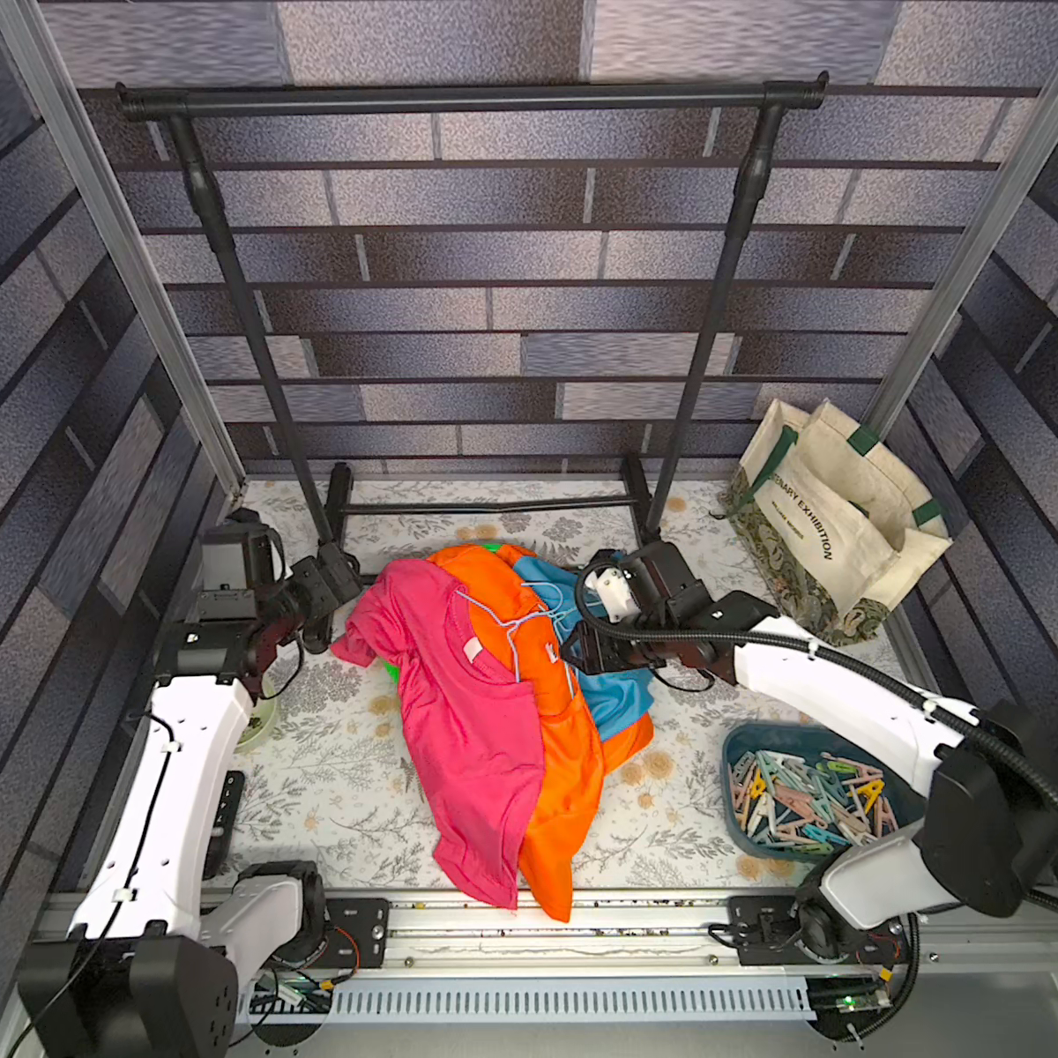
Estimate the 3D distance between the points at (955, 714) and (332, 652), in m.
0.799
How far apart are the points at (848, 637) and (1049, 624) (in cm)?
25.5
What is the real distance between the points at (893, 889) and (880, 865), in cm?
2.1
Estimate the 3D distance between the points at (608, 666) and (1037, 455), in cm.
61.9
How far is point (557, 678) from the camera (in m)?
0.865
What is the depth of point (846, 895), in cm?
62.5
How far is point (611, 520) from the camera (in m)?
1.174
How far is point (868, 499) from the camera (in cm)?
102.7
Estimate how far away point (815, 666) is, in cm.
53.5
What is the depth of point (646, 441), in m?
1.222
